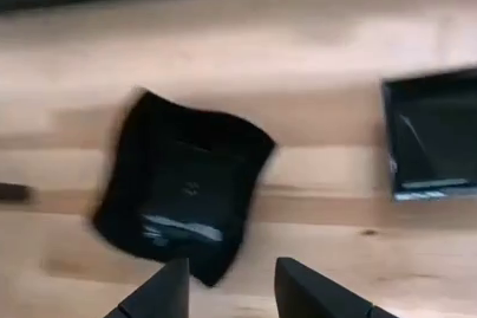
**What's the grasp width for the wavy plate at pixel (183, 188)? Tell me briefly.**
My estimate is 9.3 centimeters.

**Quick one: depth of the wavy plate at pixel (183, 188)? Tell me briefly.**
Depth: 23.7 centimeters.

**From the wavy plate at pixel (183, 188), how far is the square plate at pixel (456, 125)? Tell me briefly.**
~15.1 centimeters

